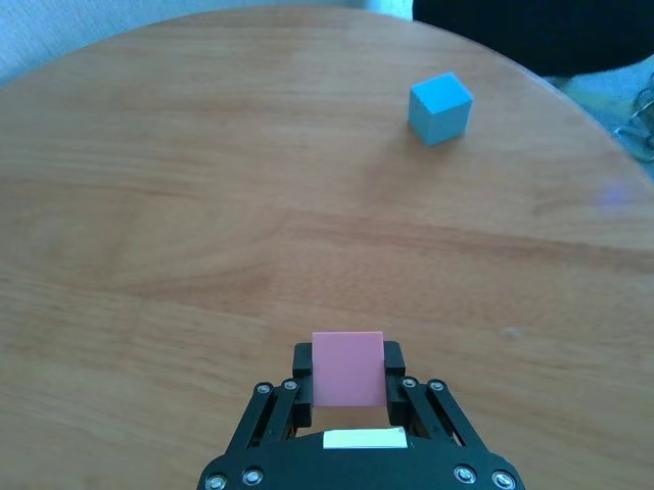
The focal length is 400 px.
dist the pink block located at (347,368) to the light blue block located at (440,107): 0.180 m.
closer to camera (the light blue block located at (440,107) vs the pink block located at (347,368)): The pink block.
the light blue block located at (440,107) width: 0.046 m.
